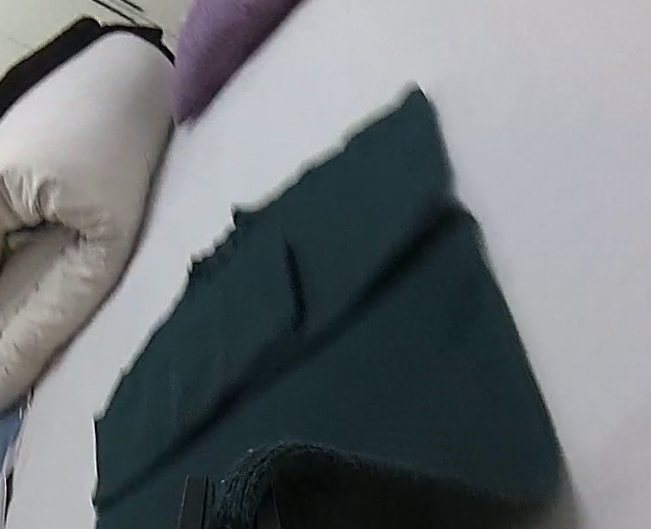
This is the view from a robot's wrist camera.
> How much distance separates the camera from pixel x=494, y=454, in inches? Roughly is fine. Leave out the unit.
10
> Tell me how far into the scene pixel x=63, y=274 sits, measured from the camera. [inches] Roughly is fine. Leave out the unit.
41
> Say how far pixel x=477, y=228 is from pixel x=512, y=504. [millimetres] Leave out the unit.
184
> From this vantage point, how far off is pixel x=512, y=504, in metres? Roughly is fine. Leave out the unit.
0.23
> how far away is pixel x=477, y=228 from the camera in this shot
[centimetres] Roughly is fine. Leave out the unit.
35
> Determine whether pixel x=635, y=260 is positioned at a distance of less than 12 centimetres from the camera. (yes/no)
No.
